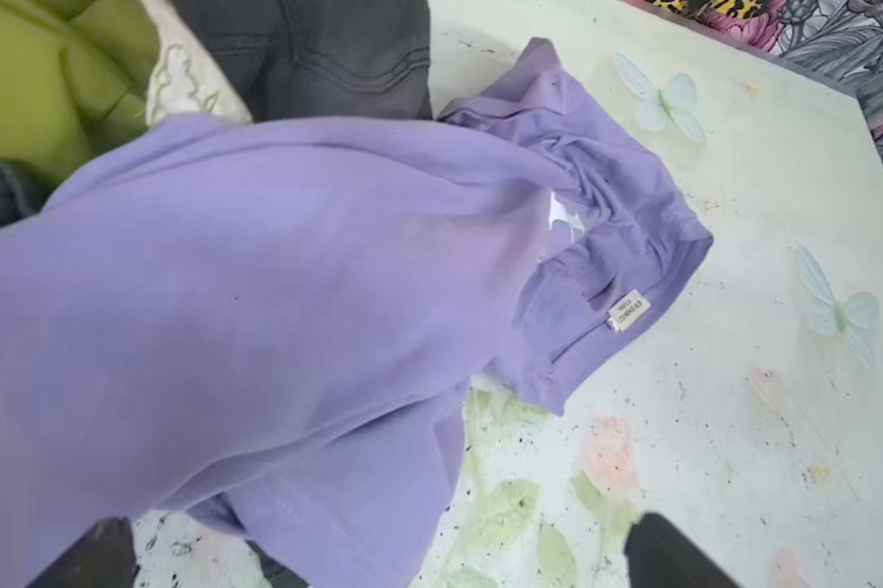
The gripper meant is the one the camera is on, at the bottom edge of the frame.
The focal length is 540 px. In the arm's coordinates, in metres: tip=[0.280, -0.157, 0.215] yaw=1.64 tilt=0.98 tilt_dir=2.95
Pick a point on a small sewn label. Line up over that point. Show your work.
Small sewn label: pixel (627, 312)
Spot straight below the gripper: (254, 546)
Error right in the image ≈ 0.268 m
Error up in the image ≈ 0.138 m
Image right, in the arm's axes = (cos(yaw), sin(yaw)) = (cos(1.64), sin(1.64)) = (-0.069, 0.998)
Image up, in the arm's axes = (-sin(yaw), cos(yaw)) = (-0.998, -0.069)
Move = error right × image right + error up × image up = 0.268 × (-0.069, 0.998) + 0.138 × (-0.998, -0.069) = (-0.156, 0.258) m
Target = tip + move = (0.280, -0.157) + (-0.156, 0.258) = (0.124, 0.101) m
Length of the move = √((-0.156)² + 0.258²) = 0.301 m
Lined up before the move (within 0.02 m)? 0.301 ≥ 0.02, so no
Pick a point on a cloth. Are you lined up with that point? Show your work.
Cloth: pixel (174, 321)
Spot straight below the gripper: (254, 546)
Error right in the image ≈ -0.039 m
Error up in the image ≈ 0.056 m
Image right, in the arm's axes = (cos(yaw), sin(yaw)) = (cos(1.64), sin(1.64)) = (-0.069, 0.998)
Image up, in the arm's axes = (-sin(yaw), cos(yaw)) = (-0.998, -0.069)
Move = error right × image right + error up × image up = -0.039 × (-0.069, 0.998) + 0.056 × (-0.998, -0.069) = (-0.053, -0.043) m
Target = tip + move = (0.280, -0.157) + (-0.053, -0.043) = (0.227, -0.200) m
Length of the move = √((-0.053)² + (-0.043)²) = 0.068 m
Lined up (within 0.02 m)? 0.068 ≥ 0.02, so no
